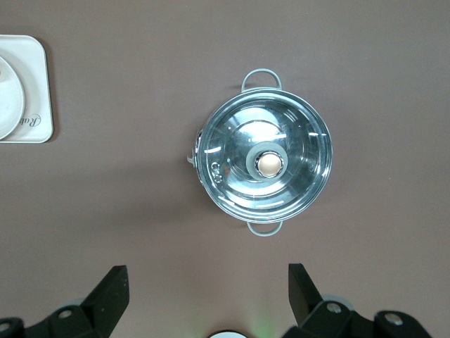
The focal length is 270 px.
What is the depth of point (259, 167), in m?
0.44
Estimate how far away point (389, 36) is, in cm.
57.2
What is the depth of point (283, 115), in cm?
55.2
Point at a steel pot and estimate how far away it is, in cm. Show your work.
Pixel: (263, 151)
Endpoints: (218, 206), (310, 105)
Size in pixels = √((310 − 218)² + (206 − 105)²) = 137 px
Physical size ≈ 24.3 cm
Distance from the camera = focal length × physical size / size in pixels = 270 × 24.3 / 137 = 47.9 cm
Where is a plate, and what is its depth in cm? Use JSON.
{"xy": [11, 89], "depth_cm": 58.2}
